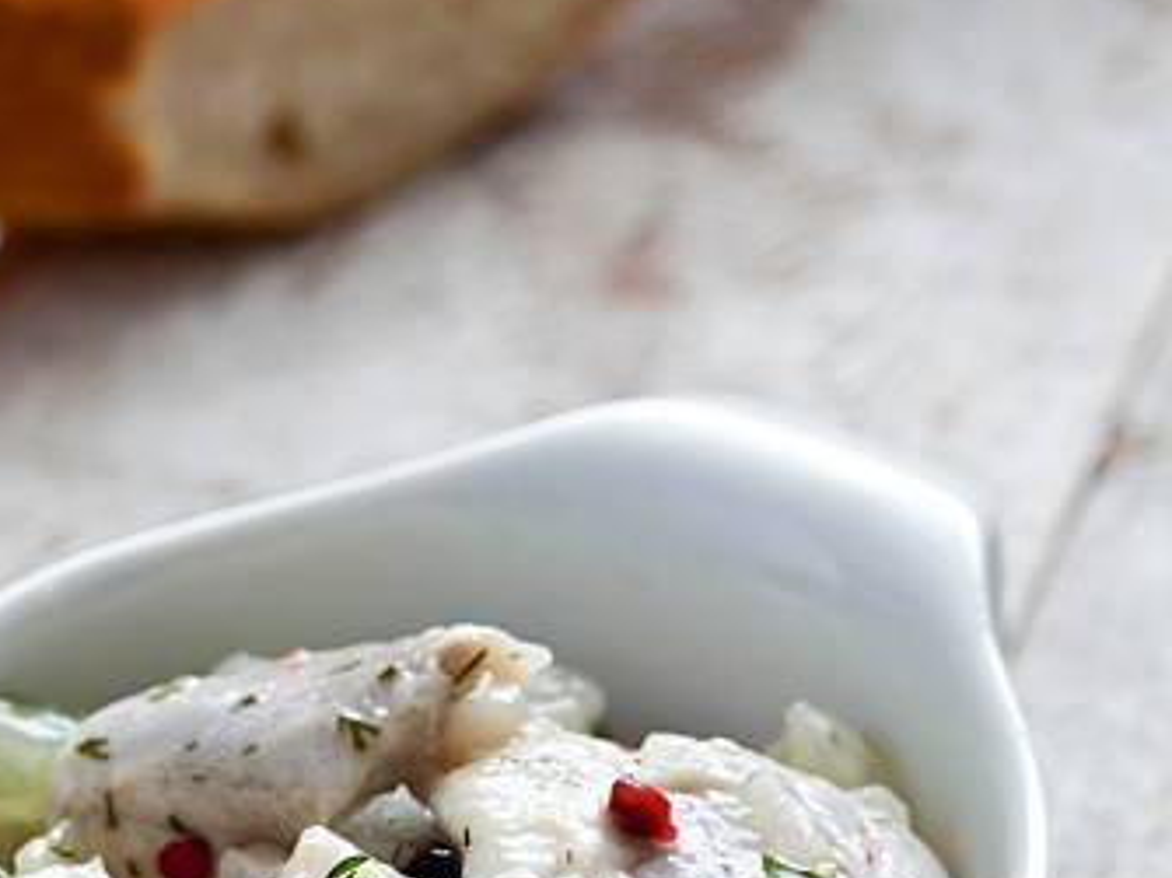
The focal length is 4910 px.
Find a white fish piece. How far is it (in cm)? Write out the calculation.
Location: (274, 746)
Opposite edges: (68, 820), (544, 648)
Span in pixels = √((544 - 68)² + (820 - 648)²) = 506 px
Actual span ≈ 5.0 cm
Depth = focal length · actual span / span in pixels = 4910 · 5.0 / 506 = 48.5 cm
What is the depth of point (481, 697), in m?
0.487
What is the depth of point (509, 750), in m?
0.480
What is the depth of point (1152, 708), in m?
0.601
